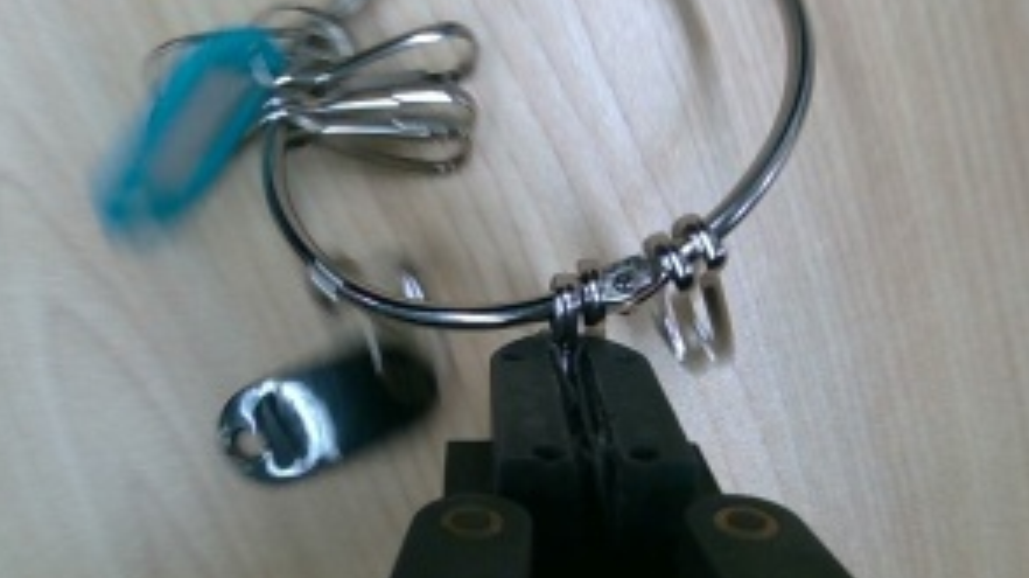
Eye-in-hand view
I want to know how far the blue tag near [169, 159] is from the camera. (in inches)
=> 5.8 in.
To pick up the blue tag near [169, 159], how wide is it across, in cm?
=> Something like 1.8 cm.
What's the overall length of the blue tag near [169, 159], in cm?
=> It's about 4.8 cm long.
